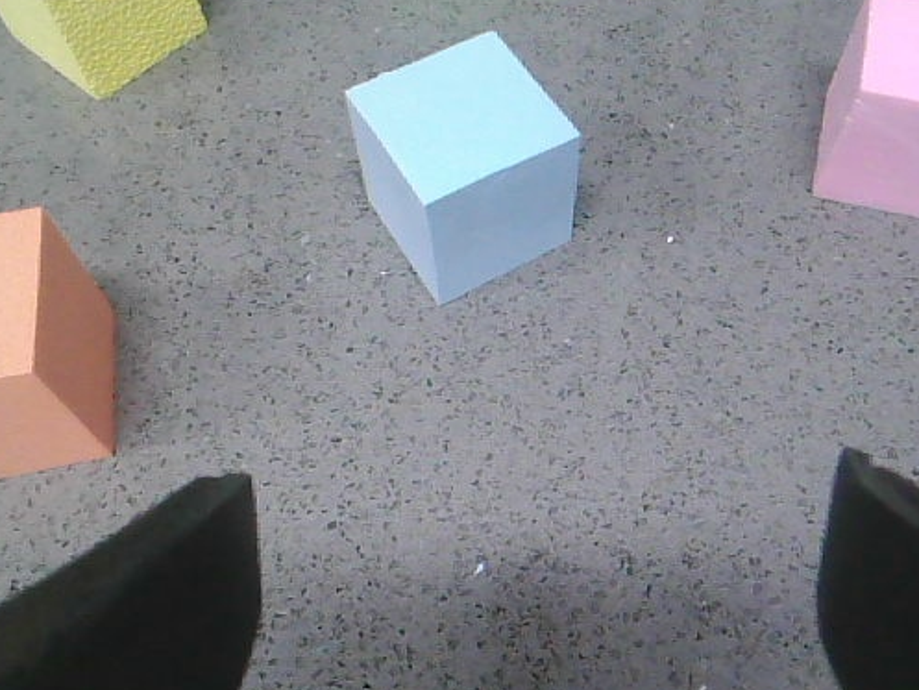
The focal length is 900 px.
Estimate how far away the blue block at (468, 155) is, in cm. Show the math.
Actual size ≈ 8.1 cm
Endpoints: (420, 60), (522, 261)
Size in the image = √((522 − 420)² + (261 − 60)²) = 225 px
Distance = focal length × actual size ÷ size in the image = 900 × 8.1 ÷ 225 = 32.4 cm
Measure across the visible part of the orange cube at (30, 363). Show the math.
Actual size ≈ 8.5 cm
Endpoints: (30, 209), (30, 470)
Size in the image = 470 − 209 = 261 px
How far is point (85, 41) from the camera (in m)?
0.37
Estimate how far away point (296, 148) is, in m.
0.38
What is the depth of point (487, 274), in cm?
34.1
